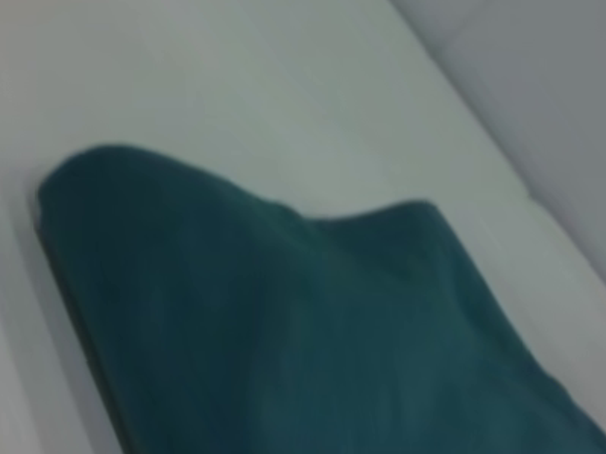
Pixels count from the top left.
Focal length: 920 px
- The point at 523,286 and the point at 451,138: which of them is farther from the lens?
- the point at 451,138
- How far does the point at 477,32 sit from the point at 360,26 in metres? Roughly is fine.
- 0.16 metres
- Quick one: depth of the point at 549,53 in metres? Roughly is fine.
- 0.88 metres
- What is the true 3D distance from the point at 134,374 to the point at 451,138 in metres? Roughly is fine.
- 0.56 metres
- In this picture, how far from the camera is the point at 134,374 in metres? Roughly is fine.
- 0.27 metres
